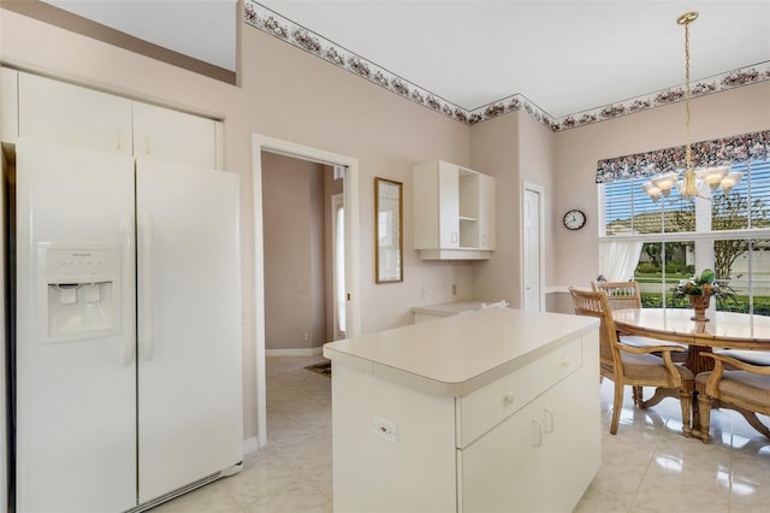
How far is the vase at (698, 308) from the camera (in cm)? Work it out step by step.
Opposite edges: (699, 295), (699, 321)
Actual size ≈ 20.2 cm
Size in the image = 321 - 295 = 26 px
Focal length ≈ 360 px
Distance from the camera = focal length * actual size / size in the image = 360 * 20.2 / 26 = 279.7 cm
